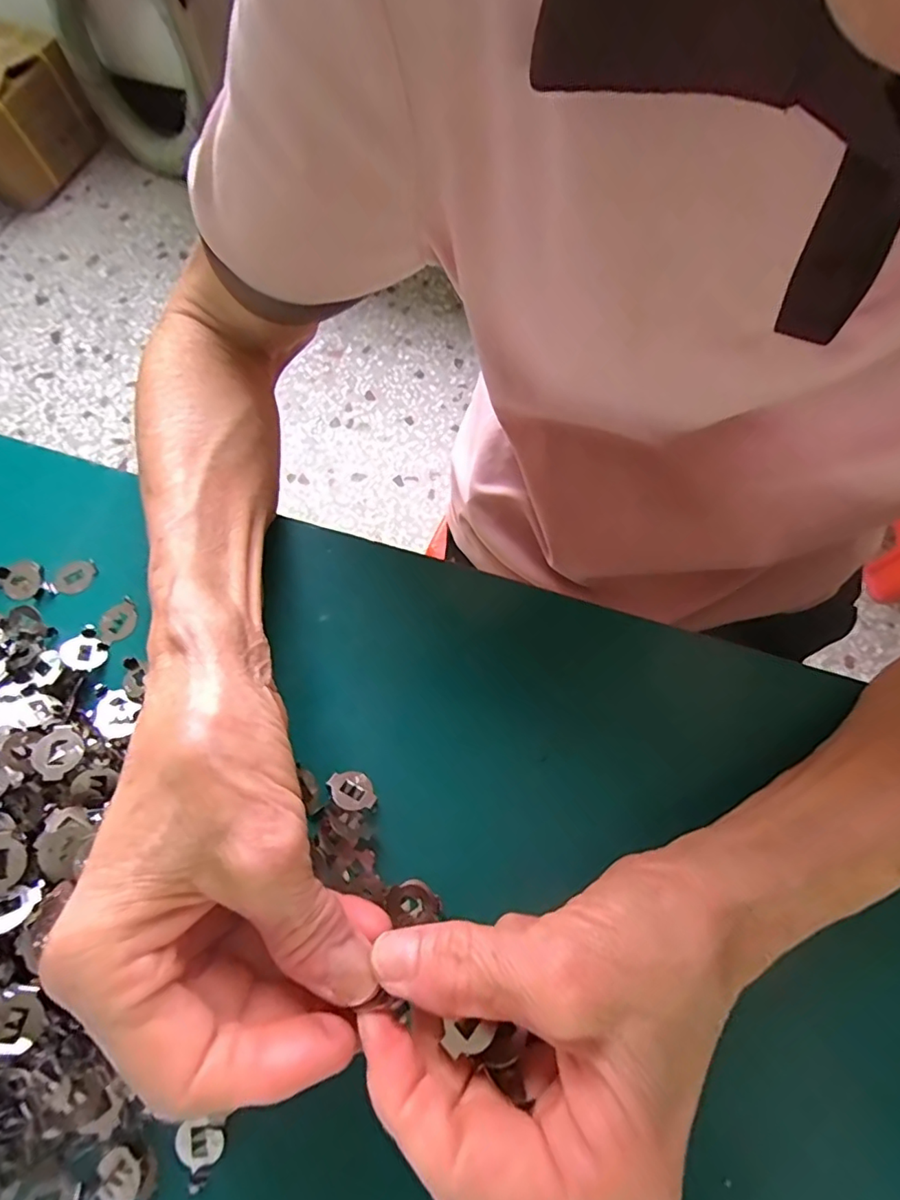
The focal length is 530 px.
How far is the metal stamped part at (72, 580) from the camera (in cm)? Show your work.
Endpoints: (49, 591), (94, 564)
True size ≈ 2.5 cm
Apparent size = √((94 - 49)² + (591 - 564)²) = 52 px
Depth = focal length × true size / apparent size = 530 × 2.5 / 52 = 25.5 cm
